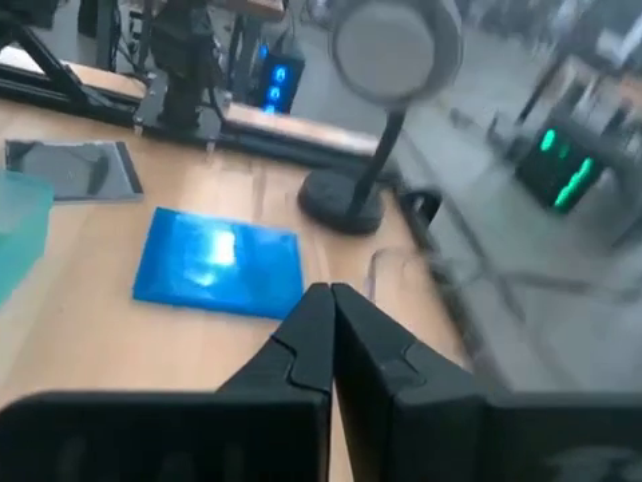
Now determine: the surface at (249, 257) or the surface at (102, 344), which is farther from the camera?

surface at (249, 257)

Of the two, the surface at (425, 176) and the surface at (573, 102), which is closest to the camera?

surface at (425, 176)

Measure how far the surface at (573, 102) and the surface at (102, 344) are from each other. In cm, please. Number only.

429.3

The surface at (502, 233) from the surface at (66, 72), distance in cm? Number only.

276.0

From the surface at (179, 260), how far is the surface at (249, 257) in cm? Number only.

7.8

